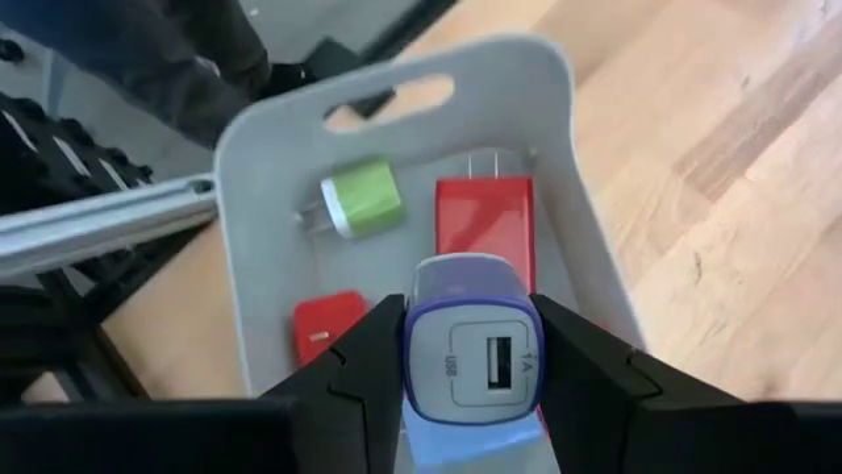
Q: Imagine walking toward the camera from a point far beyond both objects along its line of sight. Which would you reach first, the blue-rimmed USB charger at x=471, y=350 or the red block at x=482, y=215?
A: The red block
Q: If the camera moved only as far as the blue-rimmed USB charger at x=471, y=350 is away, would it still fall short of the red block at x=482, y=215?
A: Yes
